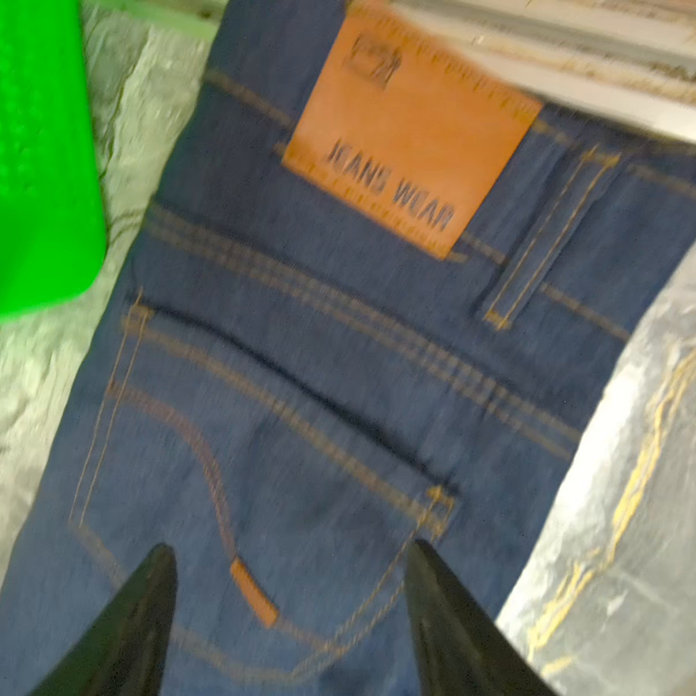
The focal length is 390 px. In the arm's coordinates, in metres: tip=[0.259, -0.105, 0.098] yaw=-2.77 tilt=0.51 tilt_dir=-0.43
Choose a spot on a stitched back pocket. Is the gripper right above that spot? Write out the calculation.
Stitched back pocket: pixel (223, 467)
Where the gripper would land: (360, 455)
Error right in the image ≈ -0.066 m
Error up in the image ≈ -0.014 m
Image right, in the arm's axes = (cos(yaw), sin(yaw)) = (cos(-2.77), sin(-2.77)) = (-0.932, -0.363)
Image up, in the arm's axes = (-sin(yaw), cos(yaw)) = (0.363, -0.932)
Move = error right × image right + error up × image up = -0.066 × (-0.932, -0.363) + (-0.014) × (0.363, -0.932) = (0.056, 0.037) m
Goal = tip + move = (0.259, -0.105) + (0.056, 0.037) = (0.315, -0.068) m
Length of the move = √(0.056² + 0.037²) = 0.067 m
Lined up (within 0.02 m)? 0.067 ≥ 0.02, so no
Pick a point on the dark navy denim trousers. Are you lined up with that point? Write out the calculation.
Dark navy denim trousers: pixel (332, 395)
Where the gripper would land: (360, 455)
Error right in the image ≈ -0.013 m
Error up in the image ≈ 0.022 m
Image right, in the arm's axes = (cos(yaw), sin(yaw)) = (cos(-2.77), sin(-2.77)) = (-0.932, -0.363)
Image up, in the arm's axes = (-sin(yaw), cos(yaw)) = (0.363, -0.932)
Move = error right × image right + error up × image up = -0.013 × (-0.932, -0.363) + 0.022 × (0.363, -0.932) = (0.020, -0.016) m
Goal = tip + move = (0.259, -0.105) + (0.020, -0.016) = (0.279, -0.121) m
Length of the move = √(0.020² + (-0.016)²) = 0.026 m
Lined up (within 0.02 m)? 0.026 ≥ 0.02, so no
